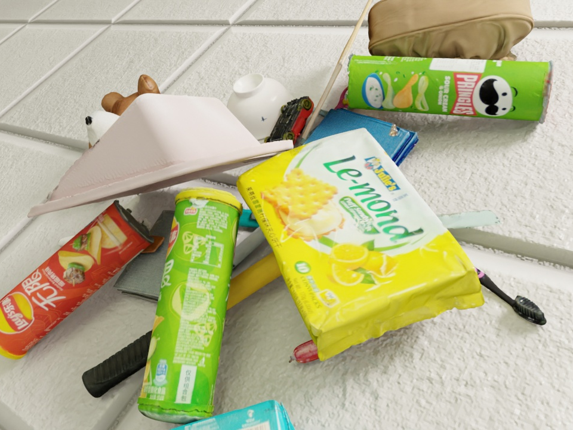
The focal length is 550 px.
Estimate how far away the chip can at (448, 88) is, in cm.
67.0
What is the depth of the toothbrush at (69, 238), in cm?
75.4
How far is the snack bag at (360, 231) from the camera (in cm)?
54.2
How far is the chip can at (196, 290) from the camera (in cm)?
53.7
